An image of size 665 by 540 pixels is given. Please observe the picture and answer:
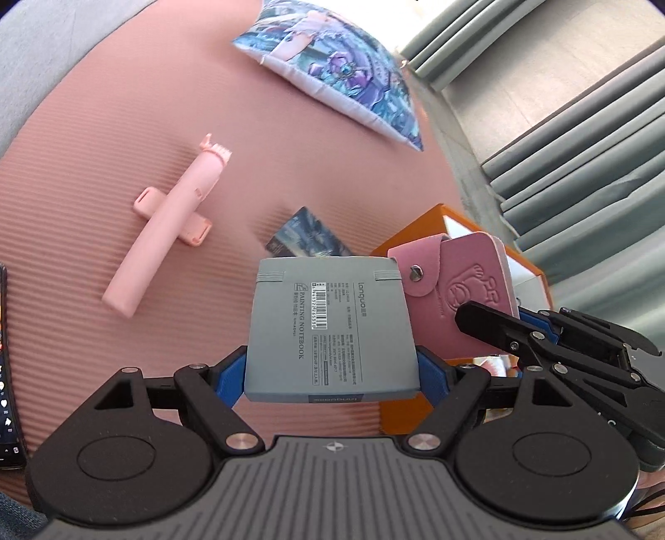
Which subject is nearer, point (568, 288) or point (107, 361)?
point (107, 361)

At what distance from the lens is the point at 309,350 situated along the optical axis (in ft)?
0.439

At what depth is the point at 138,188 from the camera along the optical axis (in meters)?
0.241

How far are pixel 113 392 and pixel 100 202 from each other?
8.80 inches

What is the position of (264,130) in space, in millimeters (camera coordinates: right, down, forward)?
(-90, -190, 363)

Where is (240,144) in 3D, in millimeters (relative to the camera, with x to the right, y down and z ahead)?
(-110, -157, 332)

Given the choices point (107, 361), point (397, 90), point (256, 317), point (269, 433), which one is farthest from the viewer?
point (397, 90)

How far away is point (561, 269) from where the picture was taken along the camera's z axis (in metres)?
0.646

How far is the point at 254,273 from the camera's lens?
0.920ft

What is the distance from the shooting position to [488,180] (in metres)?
0.847

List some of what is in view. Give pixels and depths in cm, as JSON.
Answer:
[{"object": "grey painting notebook", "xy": [331, 328], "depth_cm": 14.0}, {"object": "picture card box", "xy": [308, 239], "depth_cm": 30.1}, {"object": "pink selfie stick", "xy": [166, 233], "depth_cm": 21.0}]

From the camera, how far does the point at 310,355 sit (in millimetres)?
133

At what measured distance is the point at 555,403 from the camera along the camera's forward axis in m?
0.067

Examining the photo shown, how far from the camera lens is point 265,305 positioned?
5.78 inches

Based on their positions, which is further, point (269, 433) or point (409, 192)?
point (409, 192)

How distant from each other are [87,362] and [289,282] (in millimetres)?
170

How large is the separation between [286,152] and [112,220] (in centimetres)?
22.8

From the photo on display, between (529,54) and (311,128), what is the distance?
92.3 centimetres
